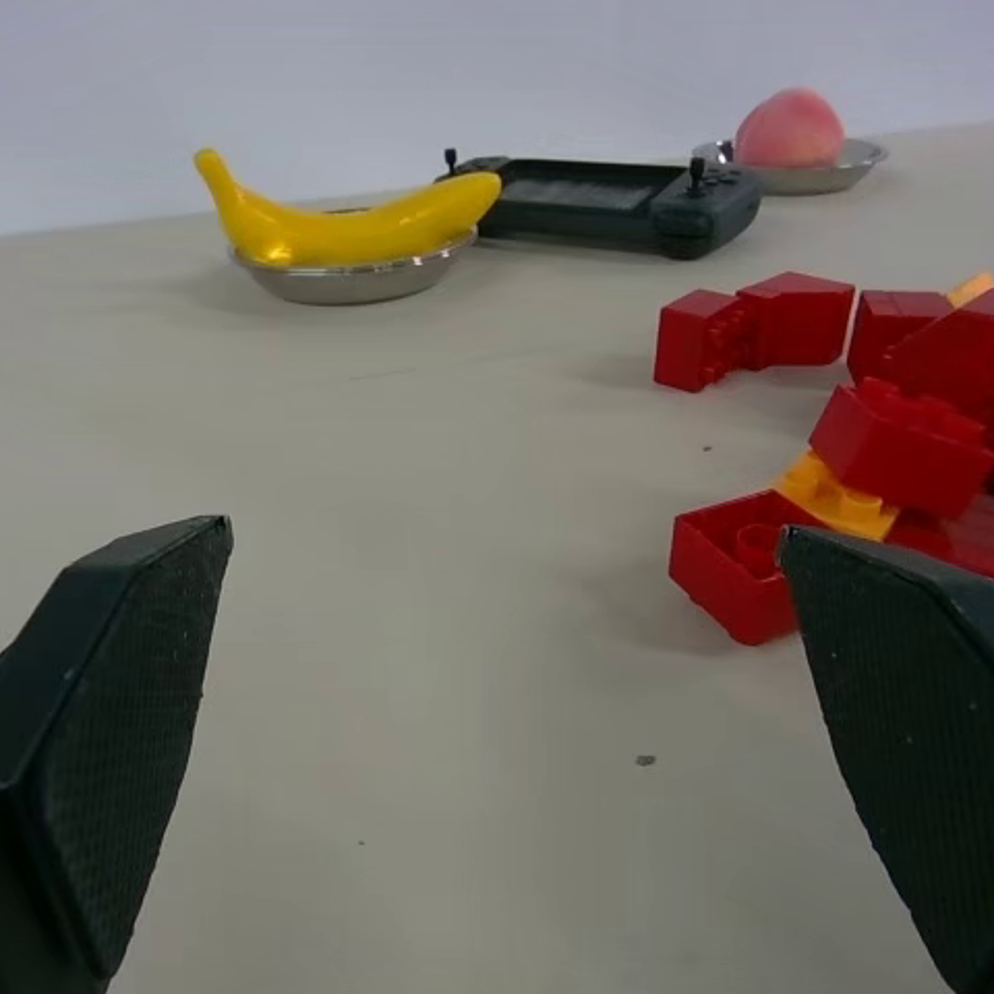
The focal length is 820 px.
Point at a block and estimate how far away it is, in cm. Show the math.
Pixel: (908, 450)
Edge pixels: (882, 499), (925, 397)
Apparent span = sqrt((925 - 882)^2 + (499 - 397)^2) = 111 px
Physical span ≈ 2.9 cm
Distance from the camera = focal length * physical span / apparent span = 820 * 2.9 / 111 = 21.4 cm
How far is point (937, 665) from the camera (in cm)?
7.2
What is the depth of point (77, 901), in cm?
6.2
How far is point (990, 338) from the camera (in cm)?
24.1
